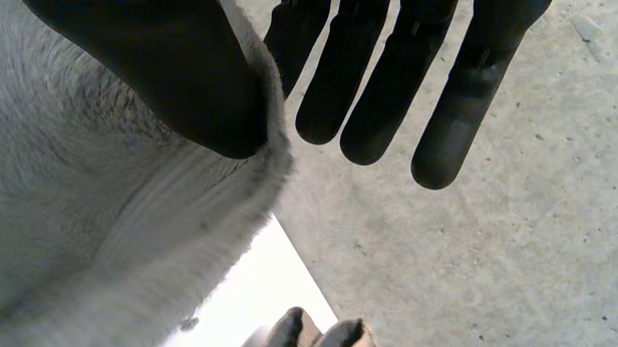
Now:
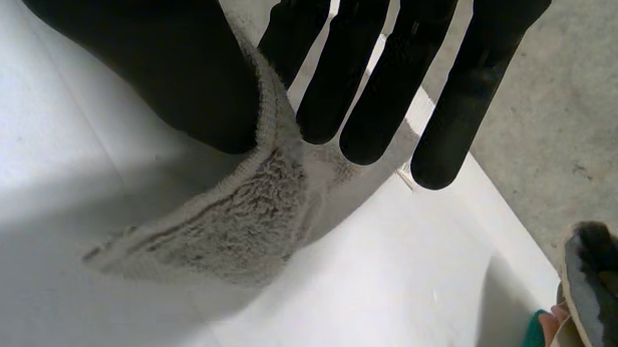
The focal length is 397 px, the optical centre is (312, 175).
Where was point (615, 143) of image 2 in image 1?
[380, 229]
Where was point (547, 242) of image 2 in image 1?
[336, 303]
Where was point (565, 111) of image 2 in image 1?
[348, 201]
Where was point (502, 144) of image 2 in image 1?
[305, 222]
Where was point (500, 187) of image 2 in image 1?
[303, 256]
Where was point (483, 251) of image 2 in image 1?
[252, 320]
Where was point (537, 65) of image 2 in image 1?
[329, 162]
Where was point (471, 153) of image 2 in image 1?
[282, 227]
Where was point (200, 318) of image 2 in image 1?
out of view
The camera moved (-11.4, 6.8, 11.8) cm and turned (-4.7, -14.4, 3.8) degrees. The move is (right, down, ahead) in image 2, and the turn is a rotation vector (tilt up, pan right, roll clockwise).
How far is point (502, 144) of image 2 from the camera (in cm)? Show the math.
In image 1: (305, 222)
Lens distortion: small
Corrected for the turn = (305, 222) rotated by (4.7, 14.4, -3.8) degrees = (408, 187)
Parallax in x = 408 − 502 = -94 px
Pixels from centre = 408 − 312 = 96 px
Depth = (focal length × move right − pixels from centre × move ahead) ÷ parallax = (397 × (-11.4) − 96 × 11.8) ÷ (-94) = (-4525.8 − 1132.8) ÷ (-94) = -5658.6 ÷ (-94) = 60.2 cm
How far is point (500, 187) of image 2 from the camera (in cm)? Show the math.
In image 1: (303, 256)
Lens distortion: small
Corrected for the turn = (303, 256) rotated by (4.7, 14.4, -3.8) degrees = (408, 221)
Parallax in x = 408 − 500 = -92 px
Pixels from centre = 408 − 312 = 96 px
Depth = (focal length × move right − pixels from centre × move ahead) ÷ parallax = (397 × (-11.4) − 96 × 11.8) ÷ (-92) = (-4525.8 − 1132.8) ÷ (-92) = -5658.6 ÷ (-92) = 61.5 cm
